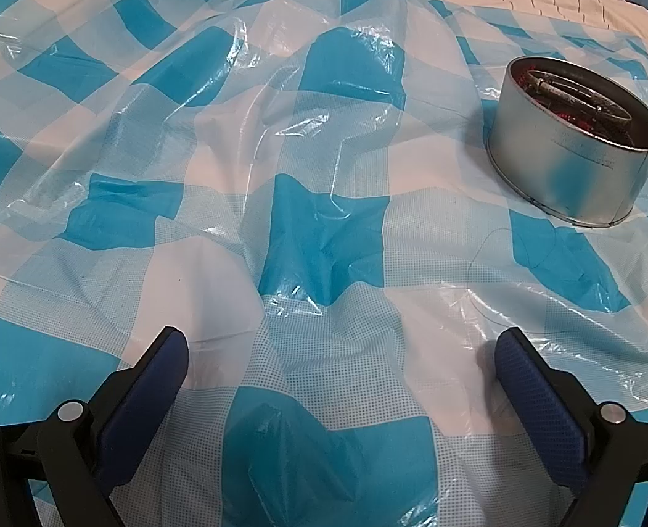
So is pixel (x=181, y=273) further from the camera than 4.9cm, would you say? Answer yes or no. Yes.
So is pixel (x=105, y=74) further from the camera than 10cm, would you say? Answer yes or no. Yes.
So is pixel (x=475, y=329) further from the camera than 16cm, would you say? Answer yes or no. No.
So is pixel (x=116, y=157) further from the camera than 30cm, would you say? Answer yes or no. No.
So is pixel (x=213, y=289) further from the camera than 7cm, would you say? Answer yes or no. Yes.
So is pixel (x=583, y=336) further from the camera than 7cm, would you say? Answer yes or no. Yes.
